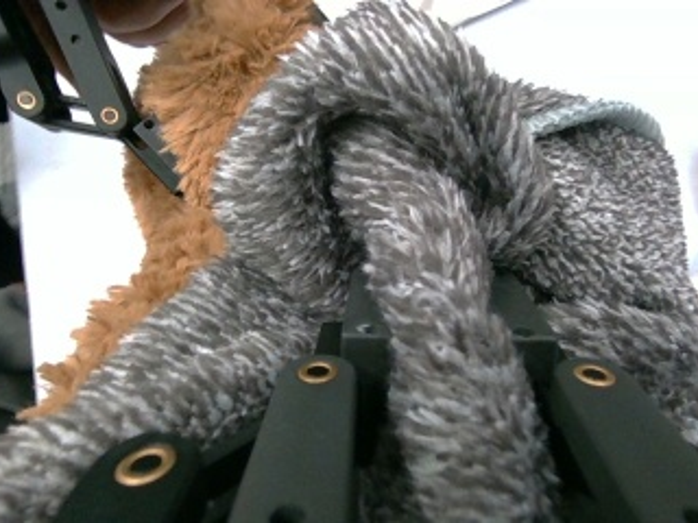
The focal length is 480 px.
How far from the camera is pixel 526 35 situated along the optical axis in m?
0.312

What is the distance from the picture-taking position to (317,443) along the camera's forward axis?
5.7 centimetres

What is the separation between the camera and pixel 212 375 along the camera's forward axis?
0.089m

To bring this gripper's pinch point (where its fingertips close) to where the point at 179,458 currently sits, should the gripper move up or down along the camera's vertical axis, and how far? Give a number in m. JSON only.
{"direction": "down", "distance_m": 0.017}

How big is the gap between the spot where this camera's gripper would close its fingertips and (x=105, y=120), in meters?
0.135

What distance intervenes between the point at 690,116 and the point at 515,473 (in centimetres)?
27.1

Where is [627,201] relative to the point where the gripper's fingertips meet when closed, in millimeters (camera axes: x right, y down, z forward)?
(52, -21, 1)

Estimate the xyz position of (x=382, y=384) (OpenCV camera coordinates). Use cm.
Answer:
(0.6, 2.0, 7.9)

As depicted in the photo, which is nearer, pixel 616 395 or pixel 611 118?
pixel 616 395

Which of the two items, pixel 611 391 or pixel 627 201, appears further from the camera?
pixel 627 201

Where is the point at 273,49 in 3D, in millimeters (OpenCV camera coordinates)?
(-28, -79, 177)

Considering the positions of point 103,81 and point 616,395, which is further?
point 103,81

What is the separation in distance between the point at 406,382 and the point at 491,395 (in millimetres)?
13

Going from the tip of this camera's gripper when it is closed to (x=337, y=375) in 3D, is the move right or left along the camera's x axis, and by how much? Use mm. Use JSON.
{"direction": "left", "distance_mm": 18}

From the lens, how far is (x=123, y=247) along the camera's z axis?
0.281 m

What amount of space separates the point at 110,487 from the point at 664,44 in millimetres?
356

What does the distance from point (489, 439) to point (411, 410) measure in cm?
1.2

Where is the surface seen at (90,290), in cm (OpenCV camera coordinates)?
(-14.0, 1.6, 26.8)

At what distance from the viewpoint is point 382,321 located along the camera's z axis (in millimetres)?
81

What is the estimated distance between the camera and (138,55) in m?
0.380

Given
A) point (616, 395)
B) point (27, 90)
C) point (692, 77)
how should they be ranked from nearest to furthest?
1. point (616, 395)
2. point (27, 90)
3. point (692, 77)

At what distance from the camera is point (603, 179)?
11.4 centimetres

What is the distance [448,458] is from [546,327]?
0.030 metres

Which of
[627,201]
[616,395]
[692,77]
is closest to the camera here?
[616,395]

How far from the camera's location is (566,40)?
0.991 feet

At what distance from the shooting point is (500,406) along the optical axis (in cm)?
6.6

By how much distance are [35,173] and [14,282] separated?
0.831 ft
